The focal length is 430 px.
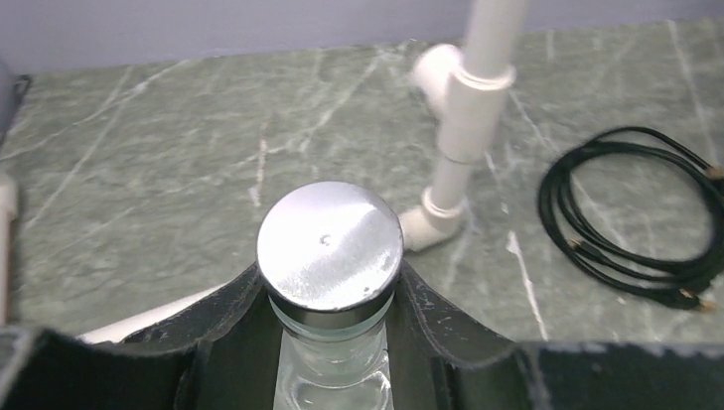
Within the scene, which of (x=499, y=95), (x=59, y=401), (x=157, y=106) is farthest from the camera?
(x=157, y=106)

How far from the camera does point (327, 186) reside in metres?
0.10

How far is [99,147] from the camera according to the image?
442mm

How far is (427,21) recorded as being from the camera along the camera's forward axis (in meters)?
0.51

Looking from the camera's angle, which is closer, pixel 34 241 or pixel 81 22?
pixel 34 241

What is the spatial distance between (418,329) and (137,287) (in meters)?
0.34

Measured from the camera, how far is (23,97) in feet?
1.66

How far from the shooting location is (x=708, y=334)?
0.33 m

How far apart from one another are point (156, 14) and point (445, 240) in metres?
0.40

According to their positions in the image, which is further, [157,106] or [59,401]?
[157,106]

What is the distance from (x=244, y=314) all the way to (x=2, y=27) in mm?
587

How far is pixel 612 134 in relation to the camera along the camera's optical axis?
0.43 m

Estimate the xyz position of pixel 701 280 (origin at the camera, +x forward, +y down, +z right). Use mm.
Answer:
(337, 59, 268)

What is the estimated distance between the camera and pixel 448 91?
0.801 feet

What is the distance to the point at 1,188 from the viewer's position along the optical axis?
382mm

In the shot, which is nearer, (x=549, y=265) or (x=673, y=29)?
(x=549, y=265)

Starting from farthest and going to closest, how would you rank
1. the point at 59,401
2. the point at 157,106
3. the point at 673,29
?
the point at 673,29
the point at 157,106
the point at 59,401

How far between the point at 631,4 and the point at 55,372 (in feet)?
2.11

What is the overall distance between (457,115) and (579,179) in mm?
219

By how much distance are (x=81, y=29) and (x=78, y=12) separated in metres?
0.02

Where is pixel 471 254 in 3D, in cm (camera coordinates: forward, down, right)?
(36.7, 4.2, 9.3)

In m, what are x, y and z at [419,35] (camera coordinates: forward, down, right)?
(0.521, -0.206, 0.070)

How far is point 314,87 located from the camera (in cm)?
48.2
